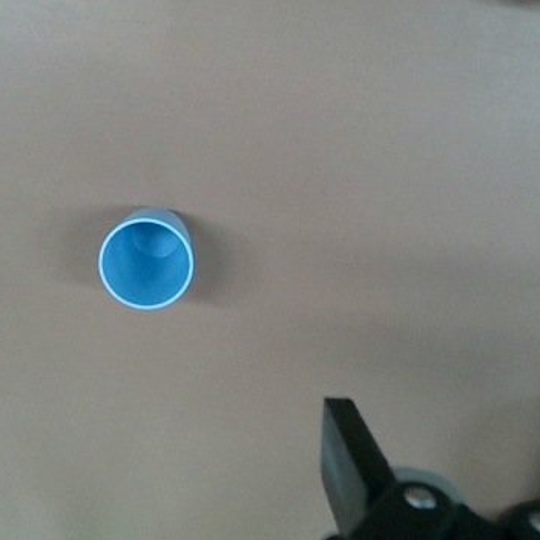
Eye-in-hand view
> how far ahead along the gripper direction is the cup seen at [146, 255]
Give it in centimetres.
43.2cm.
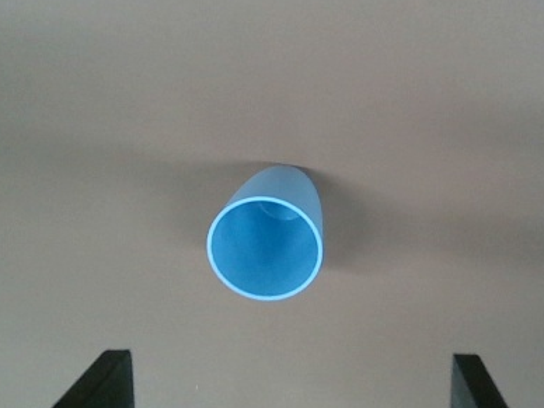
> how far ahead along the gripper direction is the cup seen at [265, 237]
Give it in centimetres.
28.2cm.
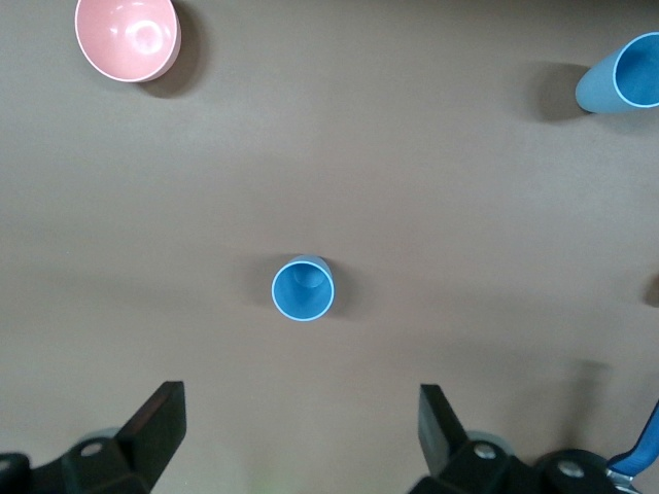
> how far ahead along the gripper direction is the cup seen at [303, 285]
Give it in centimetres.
44.0cm.
